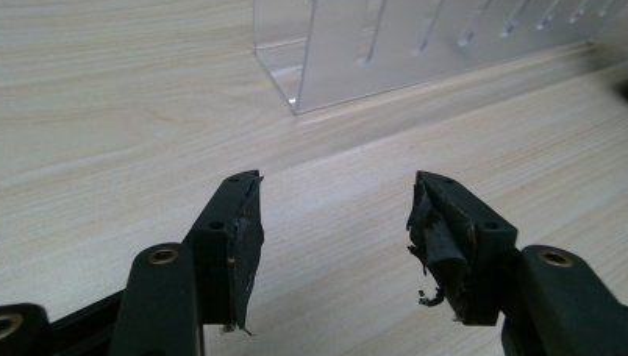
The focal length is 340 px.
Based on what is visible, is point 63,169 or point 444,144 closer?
point 63,169

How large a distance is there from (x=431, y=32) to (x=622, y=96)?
193 millimetres

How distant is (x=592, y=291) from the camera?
2.32 inches

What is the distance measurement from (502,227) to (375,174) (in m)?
0.109

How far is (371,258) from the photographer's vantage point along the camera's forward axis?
153 millimetres

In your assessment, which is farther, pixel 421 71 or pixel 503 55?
pixel 503 55

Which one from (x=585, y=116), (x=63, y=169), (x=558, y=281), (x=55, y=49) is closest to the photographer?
(x=558, y=281)

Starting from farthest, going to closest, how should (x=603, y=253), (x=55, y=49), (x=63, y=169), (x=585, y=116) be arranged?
(x=585, y=116) → (x=55, y=49) → (x=603, y=253) → (x=63, y=169)

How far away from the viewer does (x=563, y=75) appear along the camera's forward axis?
0.271m

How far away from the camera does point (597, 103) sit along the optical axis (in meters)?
0.255

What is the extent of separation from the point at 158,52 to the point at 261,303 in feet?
0.556

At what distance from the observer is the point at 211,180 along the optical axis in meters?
0.163

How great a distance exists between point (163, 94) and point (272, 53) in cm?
7.5

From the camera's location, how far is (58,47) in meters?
0.200

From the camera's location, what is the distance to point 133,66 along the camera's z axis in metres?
0.201

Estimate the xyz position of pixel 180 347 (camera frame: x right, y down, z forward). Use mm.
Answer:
(-19, 24, 47)

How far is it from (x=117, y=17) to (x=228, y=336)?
0.219 metres

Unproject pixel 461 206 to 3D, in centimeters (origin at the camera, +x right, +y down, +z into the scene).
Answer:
(3.6, 0.7, 8.3)

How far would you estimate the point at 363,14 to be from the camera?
15.7 centimetres

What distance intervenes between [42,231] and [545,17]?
0.318 metres

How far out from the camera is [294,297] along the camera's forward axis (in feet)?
0.451

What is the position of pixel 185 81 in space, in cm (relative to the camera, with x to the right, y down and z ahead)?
(-7.6, -5.7, 20.0)

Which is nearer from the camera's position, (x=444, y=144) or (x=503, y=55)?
(x=444, y=144)
